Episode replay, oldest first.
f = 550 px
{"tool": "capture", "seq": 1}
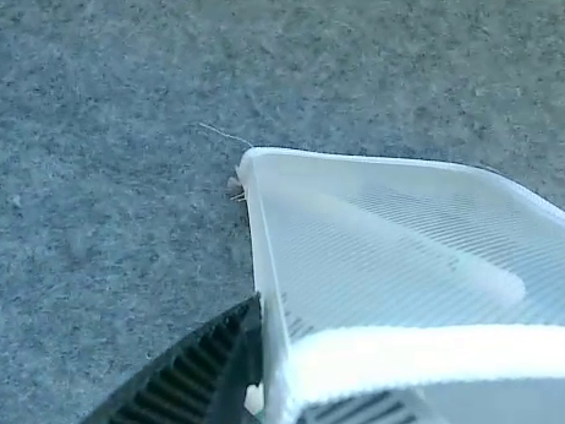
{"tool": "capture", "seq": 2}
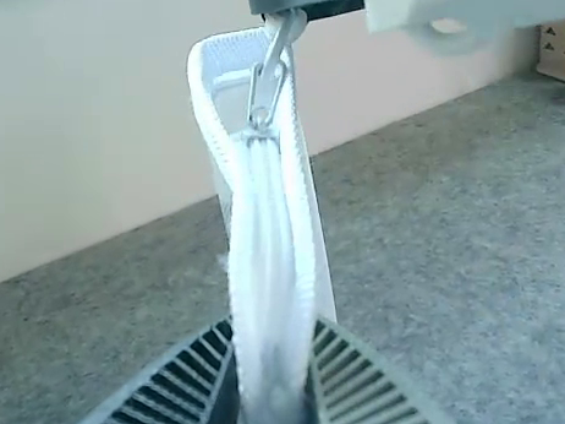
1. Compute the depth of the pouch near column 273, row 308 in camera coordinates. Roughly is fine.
The pouch near column 273, row 308 appears at a camera distance of 12 centimeters.
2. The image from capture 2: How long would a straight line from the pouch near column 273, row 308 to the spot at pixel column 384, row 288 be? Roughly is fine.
The distance separating the pouch near column 273, row 308 and the spot at pixel column 384, row 288 is roughly 27 centimeters.
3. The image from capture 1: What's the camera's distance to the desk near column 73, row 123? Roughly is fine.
Seen from the camera, the desk near column 73, row 123 lies at a depth of 29 centimeters.
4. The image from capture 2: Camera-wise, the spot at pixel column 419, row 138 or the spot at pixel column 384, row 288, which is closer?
Out of the spot at pixel column 419, row 138 and the spot at pixel column 384, row 288, closest to the camera is the spot at pixel column 384, row 288.
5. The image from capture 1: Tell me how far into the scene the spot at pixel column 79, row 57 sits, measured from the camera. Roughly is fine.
The estimated depth of the spot at pixel column 79, row 57 from the camera is 30 centimeters.
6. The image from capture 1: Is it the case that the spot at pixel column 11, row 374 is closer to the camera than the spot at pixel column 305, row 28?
yep
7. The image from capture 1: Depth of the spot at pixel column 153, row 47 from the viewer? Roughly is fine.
The distance between the lens and the spot at pixel column 153, row 47 is 30 centimeters.
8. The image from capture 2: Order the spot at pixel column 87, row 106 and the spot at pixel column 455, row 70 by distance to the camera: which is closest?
Of the spot at pixel column 87, row 106 and the spot at pixel column 455, row 70, the camera is closer to the spot at pixel column 87, row 106.
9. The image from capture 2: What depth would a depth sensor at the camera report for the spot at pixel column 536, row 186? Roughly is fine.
The spot at pixel column 536, row 186 is at a depth of 44 centimeters.
